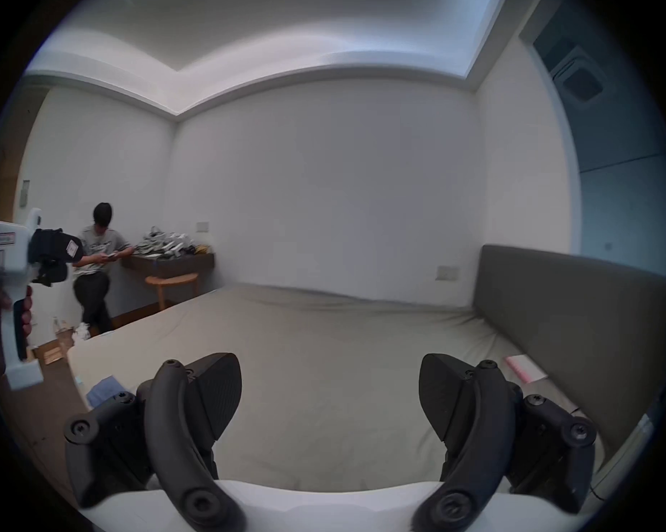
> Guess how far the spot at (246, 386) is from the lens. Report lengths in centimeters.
53.3
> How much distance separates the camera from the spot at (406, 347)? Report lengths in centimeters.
83.5
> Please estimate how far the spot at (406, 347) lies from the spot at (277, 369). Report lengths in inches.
22.1
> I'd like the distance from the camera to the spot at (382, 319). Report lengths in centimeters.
113.7
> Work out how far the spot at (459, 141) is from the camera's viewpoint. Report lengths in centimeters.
118.7
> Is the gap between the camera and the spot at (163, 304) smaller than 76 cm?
no
